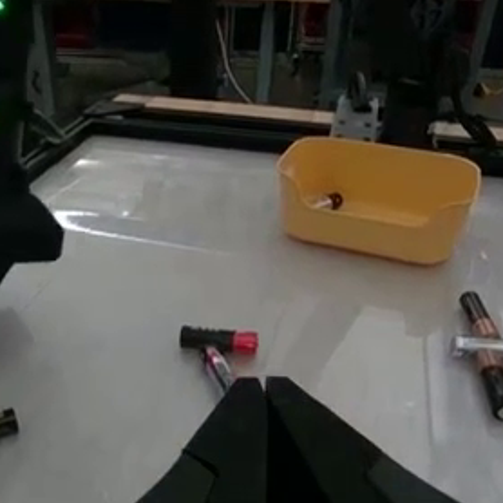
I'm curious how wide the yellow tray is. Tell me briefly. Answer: The yellow tray has a width of 14.5 cm.
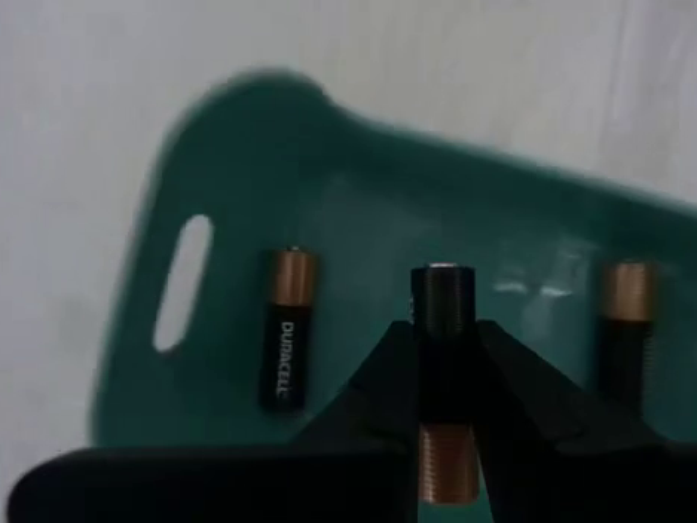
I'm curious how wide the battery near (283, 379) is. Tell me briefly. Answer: The battery near (283, 379) has a width of 1.3 cm.
